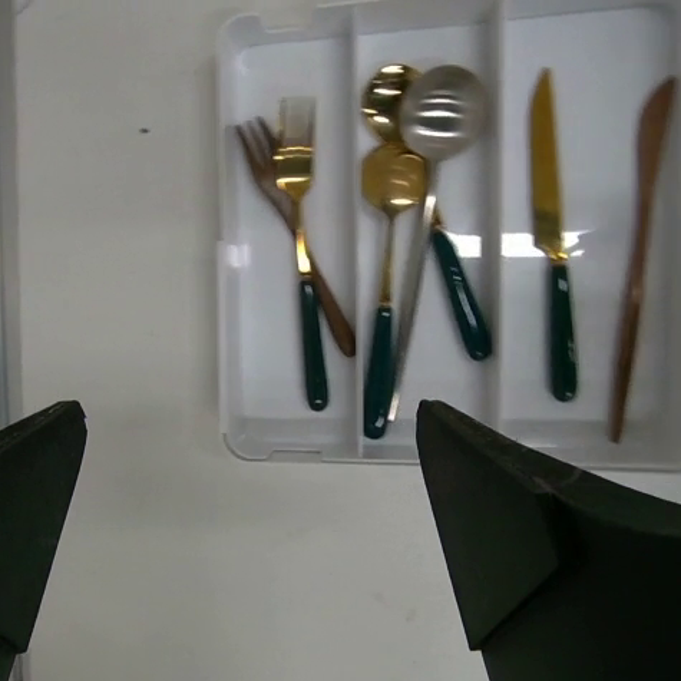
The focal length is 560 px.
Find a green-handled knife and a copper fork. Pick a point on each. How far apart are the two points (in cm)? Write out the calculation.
Green-handled knife: pixel (542, 135), depth ≈ 32.9 cm
Copper fork: pixel (255, 136), depth ≈ 35.5 cm
Offset across the image ≈ 17.0 cm
Depth offset = 35.5 - 32.9 = 2.6 cm
Distance = √(offset across the image² + depth offset²) = √(17.0² + 2.6²) = 17.2 cm
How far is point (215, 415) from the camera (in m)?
0.384
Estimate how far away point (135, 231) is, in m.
0.384
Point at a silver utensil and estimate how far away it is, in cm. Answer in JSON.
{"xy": [443, 106], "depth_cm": 31.7}
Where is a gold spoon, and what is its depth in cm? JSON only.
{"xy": [393, 171], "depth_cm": 33.8}
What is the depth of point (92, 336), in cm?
39.6
